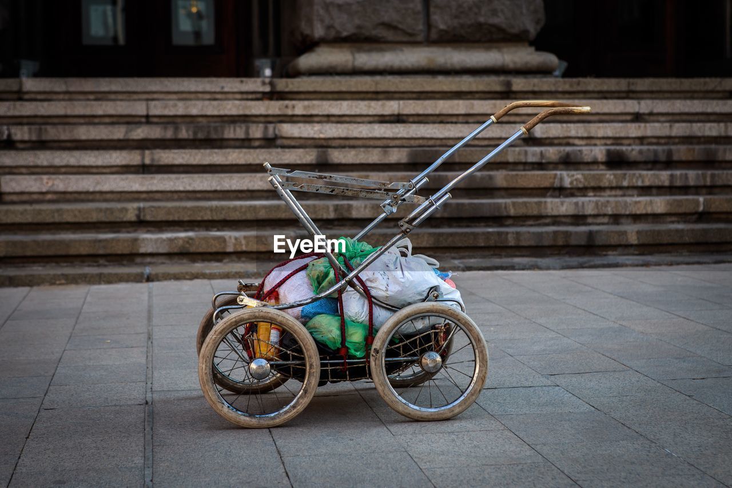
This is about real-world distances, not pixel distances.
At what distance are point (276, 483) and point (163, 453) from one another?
2.17 feet

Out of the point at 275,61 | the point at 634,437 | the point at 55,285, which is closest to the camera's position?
the point at 634,437

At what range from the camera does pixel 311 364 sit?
4418mm

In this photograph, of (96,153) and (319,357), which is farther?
(96,153)

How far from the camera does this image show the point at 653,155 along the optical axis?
10.9 m

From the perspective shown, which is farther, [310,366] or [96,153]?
[96,153]

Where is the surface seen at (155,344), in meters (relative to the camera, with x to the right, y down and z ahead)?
(-1.45, 0.69, 6.23)

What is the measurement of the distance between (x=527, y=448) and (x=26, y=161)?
7562 millimetres

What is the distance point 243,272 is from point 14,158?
3075mm

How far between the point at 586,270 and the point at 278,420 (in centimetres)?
572

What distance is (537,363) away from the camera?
223 inches

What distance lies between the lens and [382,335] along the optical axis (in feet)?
14.6

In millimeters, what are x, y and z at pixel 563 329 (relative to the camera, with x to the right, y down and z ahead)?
(1442, 624, 6633)

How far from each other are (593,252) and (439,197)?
5712 millimetres

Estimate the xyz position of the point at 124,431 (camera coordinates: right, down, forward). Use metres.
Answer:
(-1.17, 0.91, 4.41)

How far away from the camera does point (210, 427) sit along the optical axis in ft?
14.8

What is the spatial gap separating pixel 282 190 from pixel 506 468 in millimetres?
1735

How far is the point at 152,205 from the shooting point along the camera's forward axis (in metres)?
9.60

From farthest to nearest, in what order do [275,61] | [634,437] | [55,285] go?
[275,61], [55,285], [634,437]

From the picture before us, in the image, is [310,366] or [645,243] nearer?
[310,366]

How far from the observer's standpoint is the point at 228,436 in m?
4.35

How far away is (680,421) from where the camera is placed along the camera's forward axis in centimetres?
446

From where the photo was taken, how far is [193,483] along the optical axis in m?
3.72
